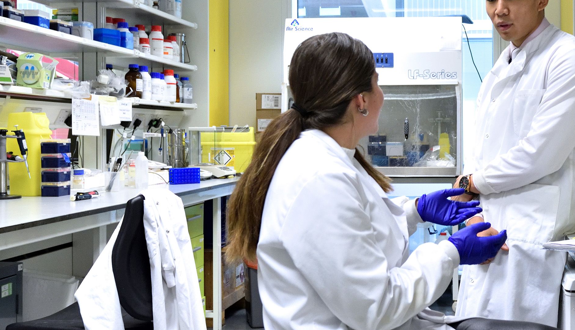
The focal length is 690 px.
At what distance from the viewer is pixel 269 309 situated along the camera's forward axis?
130 cm

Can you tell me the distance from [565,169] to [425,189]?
3514 mm

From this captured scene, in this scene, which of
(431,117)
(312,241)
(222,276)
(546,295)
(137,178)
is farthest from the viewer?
(431,117)

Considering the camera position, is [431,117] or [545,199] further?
[431,117]

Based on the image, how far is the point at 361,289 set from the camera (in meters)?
1.17

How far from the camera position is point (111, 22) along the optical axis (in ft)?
14.4

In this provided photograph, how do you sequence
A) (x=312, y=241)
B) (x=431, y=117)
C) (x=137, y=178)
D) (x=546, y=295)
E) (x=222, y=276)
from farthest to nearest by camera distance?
(x=431, y=117)
(x=222, y=276)
(x=137, y=178)
(x=546, y=295)
(x=312, y=241)

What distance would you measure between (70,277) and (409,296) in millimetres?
1919

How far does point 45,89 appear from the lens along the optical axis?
3.30 m

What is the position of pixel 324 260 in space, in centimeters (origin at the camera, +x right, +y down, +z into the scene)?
(6, 16, 117)

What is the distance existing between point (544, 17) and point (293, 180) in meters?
1.29

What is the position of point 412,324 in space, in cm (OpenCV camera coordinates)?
(24, 31, 134)

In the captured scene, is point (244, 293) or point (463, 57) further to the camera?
point (463, 57)

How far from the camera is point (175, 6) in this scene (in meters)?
4.93

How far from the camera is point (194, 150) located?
4881 mm

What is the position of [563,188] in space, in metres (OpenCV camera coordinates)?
(0.77, 0.07, 1.96)

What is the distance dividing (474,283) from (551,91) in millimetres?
592

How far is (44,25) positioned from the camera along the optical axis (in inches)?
133

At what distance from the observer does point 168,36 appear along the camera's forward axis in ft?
16.3

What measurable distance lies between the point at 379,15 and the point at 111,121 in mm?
2981

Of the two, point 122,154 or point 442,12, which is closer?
point 122,154

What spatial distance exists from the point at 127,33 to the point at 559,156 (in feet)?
9.51

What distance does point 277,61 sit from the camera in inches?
226
